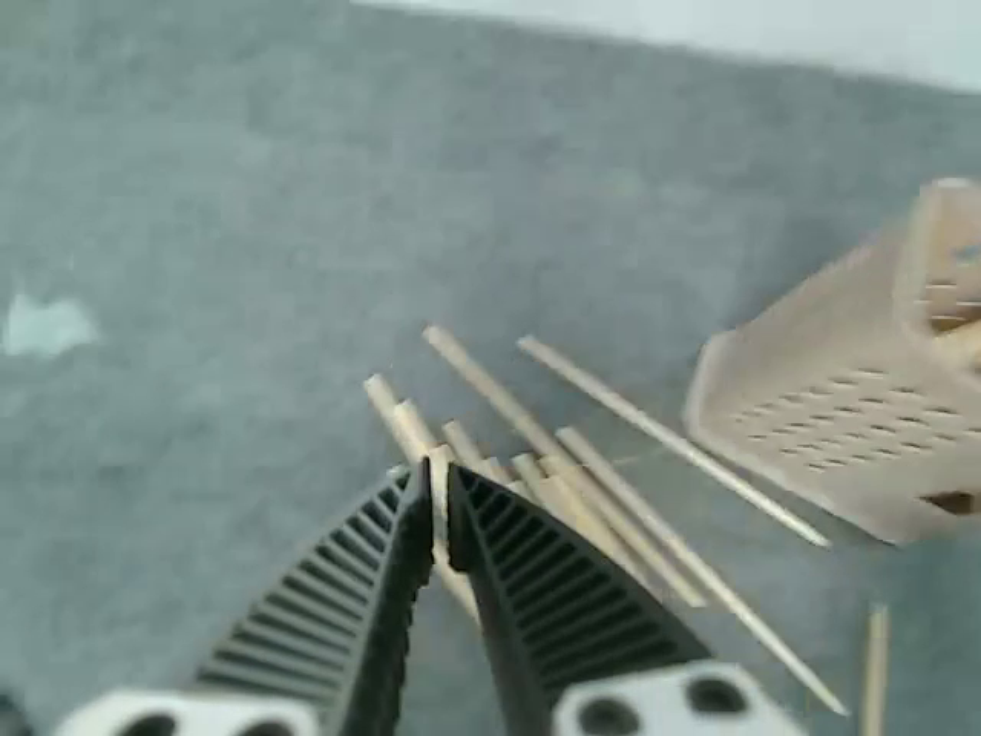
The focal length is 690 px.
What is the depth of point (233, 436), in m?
0.291
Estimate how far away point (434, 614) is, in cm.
29.5
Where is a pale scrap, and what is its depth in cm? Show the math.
Pixel: (46, 322)
Edges: (48, 358), (51, 301)
Size in the image = sqrt((51 - 48)^2 + (358 - 301)^2) = 57 px
Physical size: about 2.3 cm
Distance = focal length * physical size / size in the image = 690 * 2.3 / 57 = 27.8 cm
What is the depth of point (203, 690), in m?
0.078
